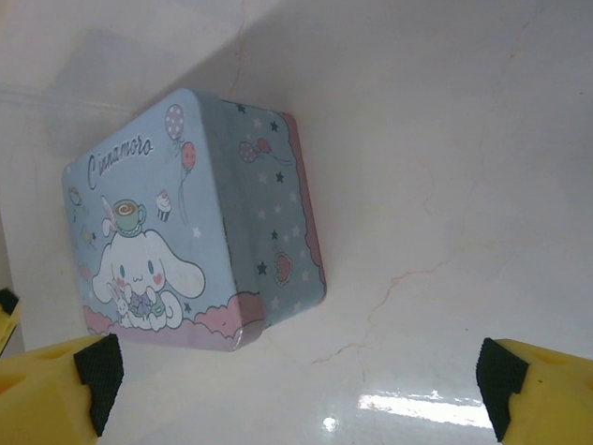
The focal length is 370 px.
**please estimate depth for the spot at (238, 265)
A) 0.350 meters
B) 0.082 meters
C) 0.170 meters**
C)

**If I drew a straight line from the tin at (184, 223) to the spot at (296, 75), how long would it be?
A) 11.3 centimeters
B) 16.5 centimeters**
A)

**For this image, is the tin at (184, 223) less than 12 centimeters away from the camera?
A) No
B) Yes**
A)

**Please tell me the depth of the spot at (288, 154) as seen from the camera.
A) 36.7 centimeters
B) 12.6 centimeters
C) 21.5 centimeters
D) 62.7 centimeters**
C)

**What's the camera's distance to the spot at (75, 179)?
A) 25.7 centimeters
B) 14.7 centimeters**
A)

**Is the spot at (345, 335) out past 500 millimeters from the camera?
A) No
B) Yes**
A)

